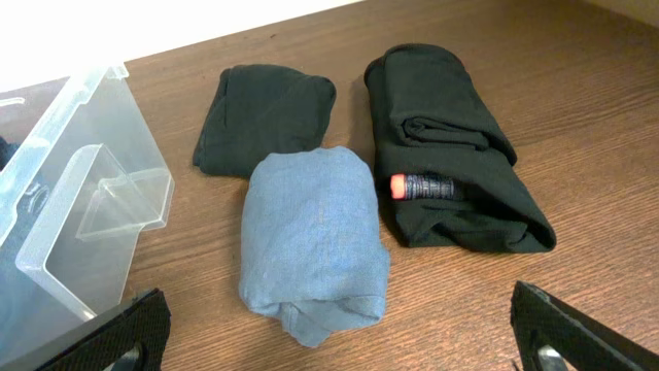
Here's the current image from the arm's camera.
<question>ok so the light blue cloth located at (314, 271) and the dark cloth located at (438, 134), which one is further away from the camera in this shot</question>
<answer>the dark cloth</answer>
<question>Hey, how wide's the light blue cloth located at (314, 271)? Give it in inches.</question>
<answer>around 3.5 inches</answer>
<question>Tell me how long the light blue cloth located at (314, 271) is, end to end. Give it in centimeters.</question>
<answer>around 12.6 centimeters</answer>
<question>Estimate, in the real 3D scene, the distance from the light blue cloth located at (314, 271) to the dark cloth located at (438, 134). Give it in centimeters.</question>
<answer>around 14.8 centimeters</answer>
